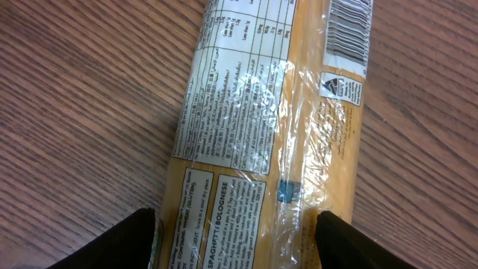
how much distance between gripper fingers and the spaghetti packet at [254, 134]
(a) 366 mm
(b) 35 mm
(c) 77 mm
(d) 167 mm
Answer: b
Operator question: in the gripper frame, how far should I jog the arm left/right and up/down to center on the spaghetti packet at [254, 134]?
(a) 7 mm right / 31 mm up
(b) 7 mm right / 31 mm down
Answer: a
